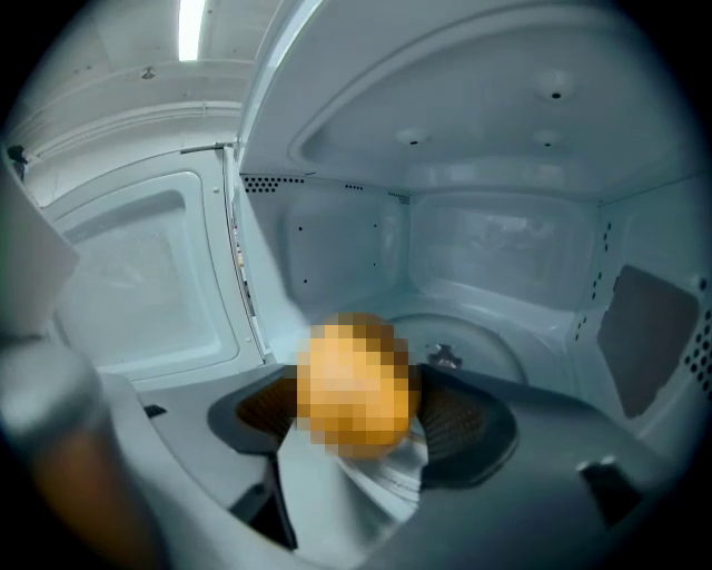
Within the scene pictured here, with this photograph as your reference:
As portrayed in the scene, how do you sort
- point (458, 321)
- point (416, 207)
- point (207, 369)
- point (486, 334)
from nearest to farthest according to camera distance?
1. point (207, 369)
2. point (486, 334)
3. point (458, 321)
4. point (416, 207)

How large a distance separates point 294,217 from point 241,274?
0.076 metres

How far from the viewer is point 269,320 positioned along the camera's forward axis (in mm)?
166

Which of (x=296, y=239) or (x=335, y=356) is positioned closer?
(x=335, y=356)

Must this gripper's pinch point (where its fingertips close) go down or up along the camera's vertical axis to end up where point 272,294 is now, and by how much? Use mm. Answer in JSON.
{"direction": "up", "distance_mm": 41}

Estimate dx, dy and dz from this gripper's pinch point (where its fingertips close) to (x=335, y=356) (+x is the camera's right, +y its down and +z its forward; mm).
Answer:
(-3, -18, -30)

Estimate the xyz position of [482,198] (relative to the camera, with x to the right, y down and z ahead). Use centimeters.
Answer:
(18.4, -12.3, 19.5)

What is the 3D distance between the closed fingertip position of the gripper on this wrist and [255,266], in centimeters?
11.8

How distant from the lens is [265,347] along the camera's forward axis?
0.173 metres

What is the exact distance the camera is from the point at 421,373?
7.2 centimetres

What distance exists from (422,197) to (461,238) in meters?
0.093

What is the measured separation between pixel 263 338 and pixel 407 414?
16.6cm

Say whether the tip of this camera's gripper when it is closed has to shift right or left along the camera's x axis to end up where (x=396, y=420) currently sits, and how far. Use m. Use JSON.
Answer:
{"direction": "right", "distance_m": 0.024}

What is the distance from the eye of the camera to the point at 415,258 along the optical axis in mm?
294

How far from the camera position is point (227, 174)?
0.364 ft

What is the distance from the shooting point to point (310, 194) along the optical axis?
0.537 ft

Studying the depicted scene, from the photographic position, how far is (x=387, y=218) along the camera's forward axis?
0.260 meters

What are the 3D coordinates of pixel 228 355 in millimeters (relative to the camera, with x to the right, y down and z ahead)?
(-141, 81, 152)

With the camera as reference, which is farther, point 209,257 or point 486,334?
point 486,334

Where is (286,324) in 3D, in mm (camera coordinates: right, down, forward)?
(-78, 47, 180)

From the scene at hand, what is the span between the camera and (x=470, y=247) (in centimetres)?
23.0

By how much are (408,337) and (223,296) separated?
0.199m

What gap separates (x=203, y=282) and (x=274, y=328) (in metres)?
0.087

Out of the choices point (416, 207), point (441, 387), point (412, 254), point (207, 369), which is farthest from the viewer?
point (412, 254)

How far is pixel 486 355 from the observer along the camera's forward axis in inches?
5.45

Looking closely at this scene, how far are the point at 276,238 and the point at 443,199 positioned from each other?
248 millimetres

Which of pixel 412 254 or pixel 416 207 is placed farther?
pixel 412 254
